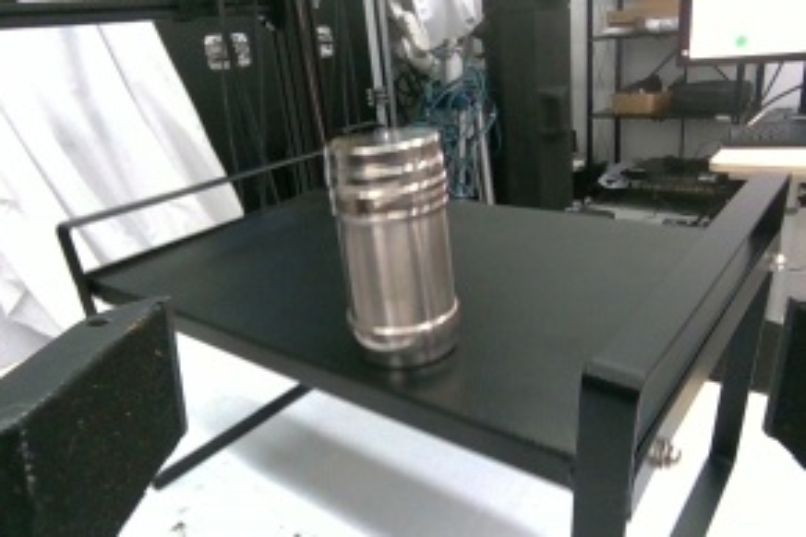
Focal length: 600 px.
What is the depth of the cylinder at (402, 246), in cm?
21.1
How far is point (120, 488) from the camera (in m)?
0.08
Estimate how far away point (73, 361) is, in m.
0.07
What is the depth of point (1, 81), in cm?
155.8
